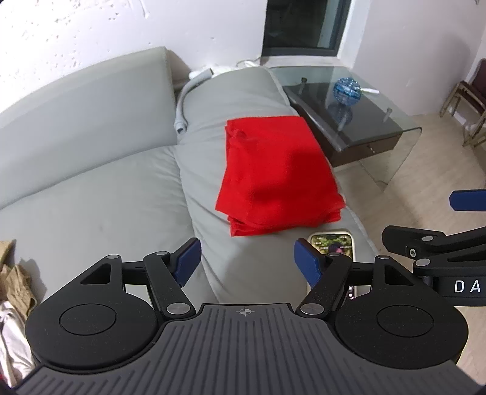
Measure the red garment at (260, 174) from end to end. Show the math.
True size ≈ 22.7 cm
Edges: (222, 180), (329, 165)
Apparent size = √((329 − 222)² + (180 − 165)²) = 108 px
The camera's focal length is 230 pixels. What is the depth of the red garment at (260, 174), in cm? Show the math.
Distance = focal length × true size / apparent size = 230 × 22.7 / 108 = 48.3 cm
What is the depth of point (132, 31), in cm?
50.9
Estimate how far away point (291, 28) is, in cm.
85.9
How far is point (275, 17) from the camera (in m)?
0.791
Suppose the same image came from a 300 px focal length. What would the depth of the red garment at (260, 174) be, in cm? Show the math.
Distance = focal length × true size / apparent size = 300 × 22.7 / 108 = 63.1 cm
